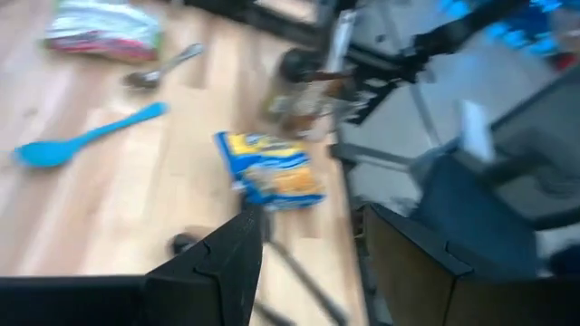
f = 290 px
Distance between end-effector fingertips and the teal spoon near (41, 154)? Roughly is fine. Don't use digits. -> Fourteen inches.
fingers to the ramen packet near (266, 159) how far
Roughly is fine. Don't use digits. -> Eleven inches.
